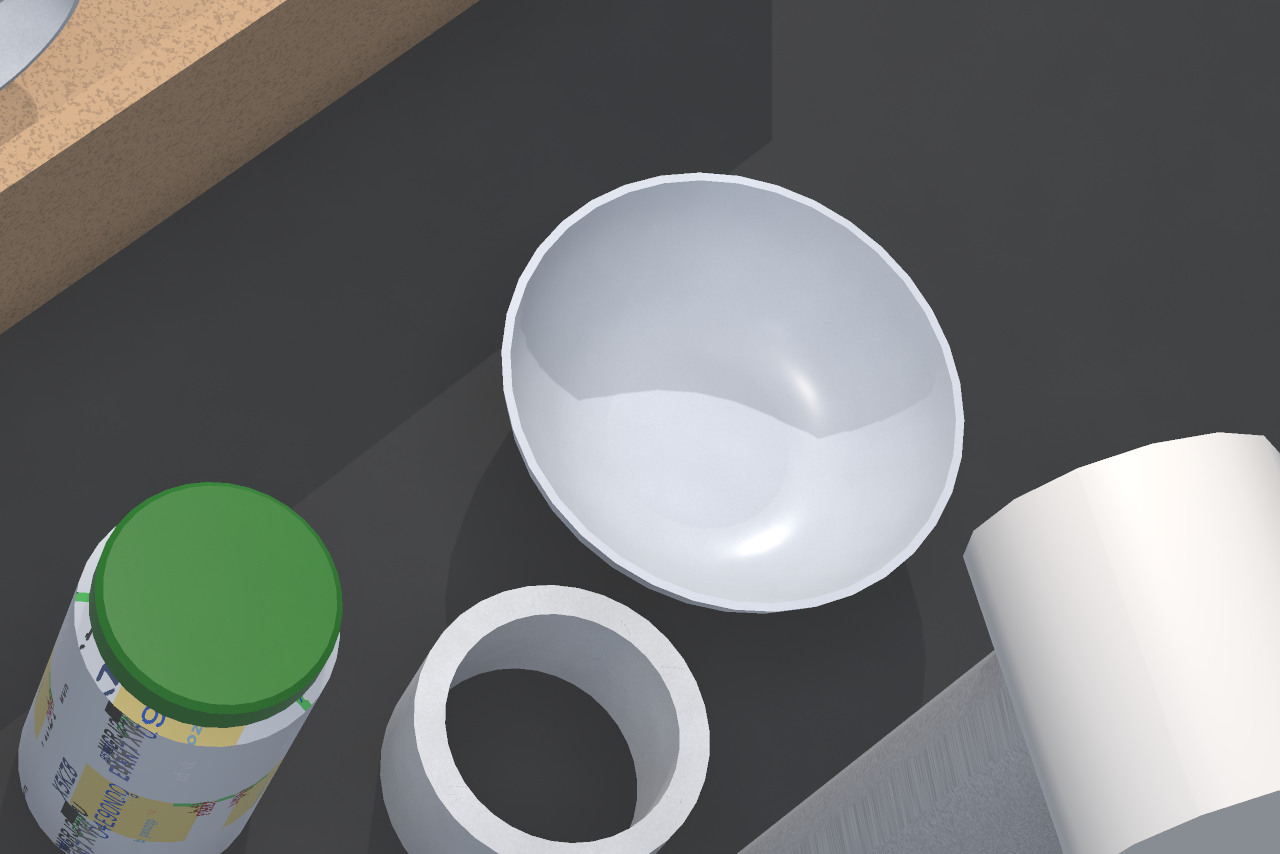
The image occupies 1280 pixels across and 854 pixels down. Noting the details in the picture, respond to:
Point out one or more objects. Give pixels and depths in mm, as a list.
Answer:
- bowl (731, 393): 1257 mm

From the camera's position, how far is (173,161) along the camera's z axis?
118.3 centimetres

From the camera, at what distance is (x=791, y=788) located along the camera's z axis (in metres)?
1.204

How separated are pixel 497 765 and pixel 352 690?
0.173 feet

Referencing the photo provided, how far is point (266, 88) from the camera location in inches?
47.02

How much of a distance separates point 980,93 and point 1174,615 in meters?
0.612

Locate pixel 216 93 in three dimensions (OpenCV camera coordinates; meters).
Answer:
(-0.135, -0.106, 1.159)

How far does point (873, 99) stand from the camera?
1331 mm

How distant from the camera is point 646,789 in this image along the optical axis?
1.177 metres

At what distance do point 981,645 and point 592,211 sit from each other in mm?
200

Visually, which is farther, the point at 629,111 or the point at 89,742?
the point at 629,111

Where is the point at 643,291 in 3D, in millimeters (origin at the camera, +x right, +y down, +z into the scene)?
(1, -47, 1254)

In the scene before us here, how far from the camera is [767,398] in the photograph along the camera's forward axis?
1260mm

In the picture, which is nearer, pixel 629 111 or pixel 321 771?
pixel 321 771

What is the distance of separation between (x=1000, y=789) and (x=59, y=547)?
45.1 centimetres

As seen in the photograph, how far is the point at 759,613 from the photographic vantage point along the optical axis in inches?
48.37

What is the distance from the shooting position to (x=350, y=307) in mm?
1234
